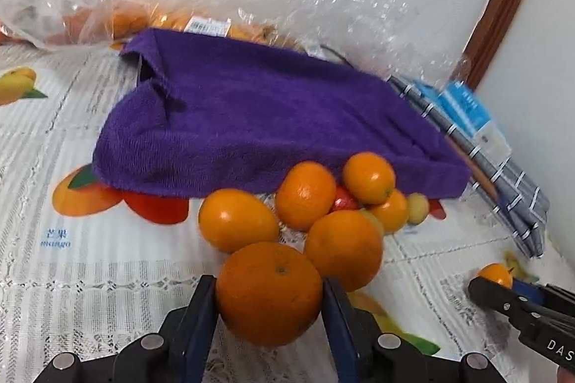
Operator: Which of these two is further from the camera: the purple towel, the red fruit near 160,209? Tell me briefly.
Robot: The purple towel is more distant.
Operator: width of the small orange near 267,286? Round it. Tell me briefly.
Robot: About 4 centimeters across.
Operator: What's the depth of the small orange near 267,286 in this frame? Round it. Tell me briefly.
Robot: Roughly 10 centimeters from the viewpoint.
